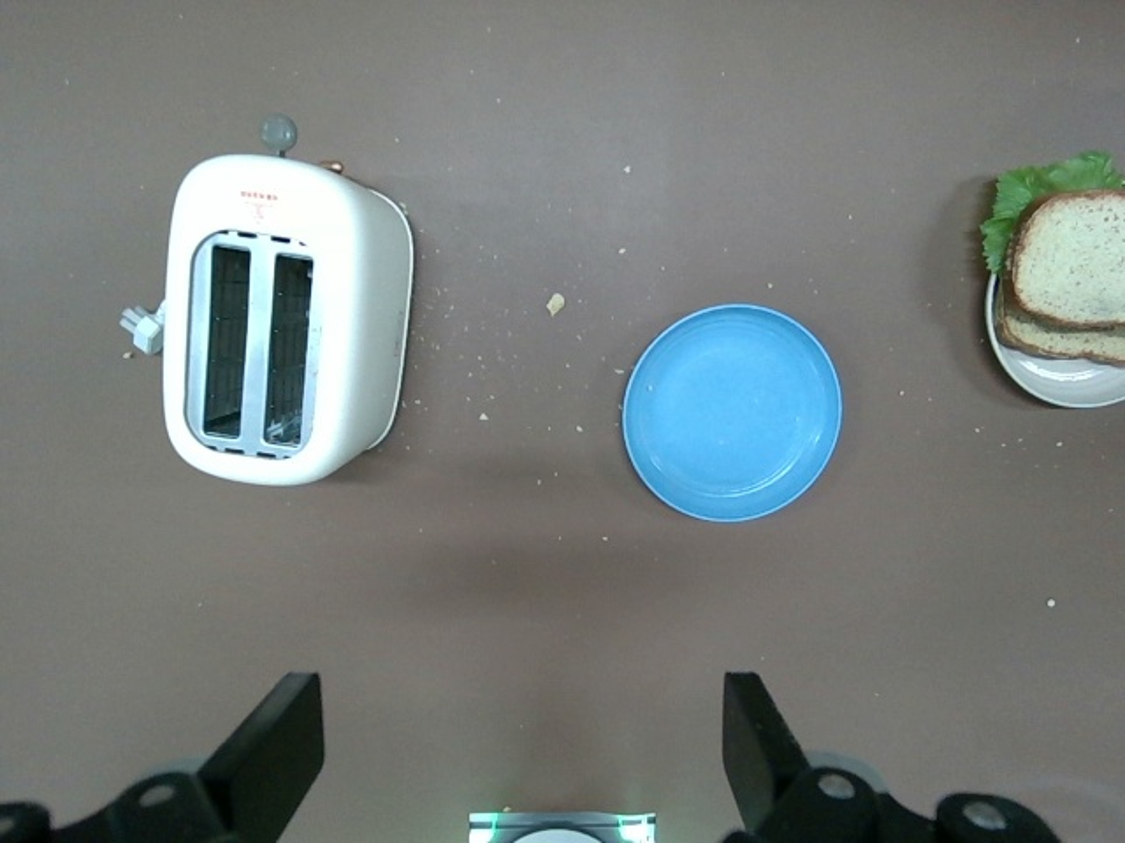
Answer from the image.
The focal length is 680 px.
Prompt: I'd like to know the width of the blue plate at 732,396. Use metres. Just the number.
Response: 0.200

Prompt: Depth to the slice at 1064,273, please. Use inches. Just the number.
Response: 22.3

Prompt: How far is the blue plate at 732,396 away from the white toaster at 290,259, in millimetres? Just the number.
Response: 387

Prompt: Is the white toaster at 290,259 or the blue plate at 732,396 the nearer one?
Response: white toaster

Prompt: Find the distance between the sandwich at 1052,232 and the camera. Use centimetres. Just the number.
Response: 55.7

